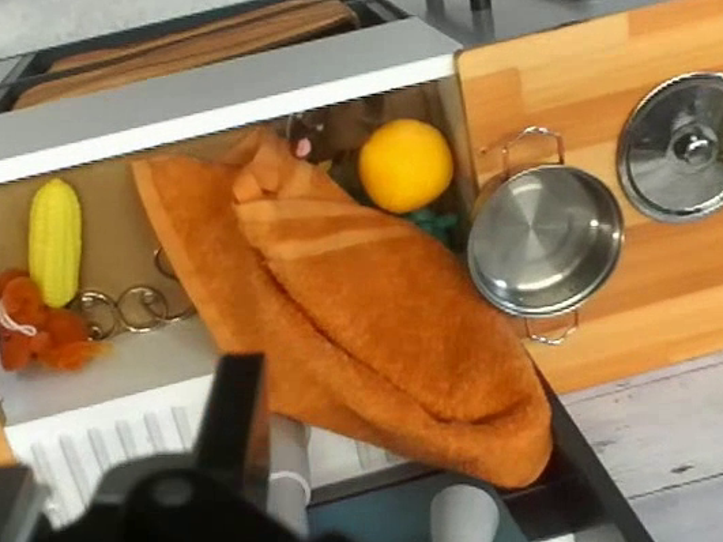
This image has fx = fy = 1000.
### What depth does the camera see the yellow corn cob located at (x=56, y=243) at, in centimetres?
62.2 centimetres.

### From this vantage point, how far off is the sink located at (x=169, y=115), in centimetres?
58.4 centimetres.

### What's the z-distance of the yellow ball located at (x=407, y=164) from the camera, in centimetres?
61.7 centimetres.

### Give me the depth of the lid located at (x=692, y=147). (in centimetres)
60.7 centimetres.

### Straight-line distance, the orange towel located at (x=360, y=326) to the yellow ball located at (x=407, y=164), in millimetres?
111 millimetres.

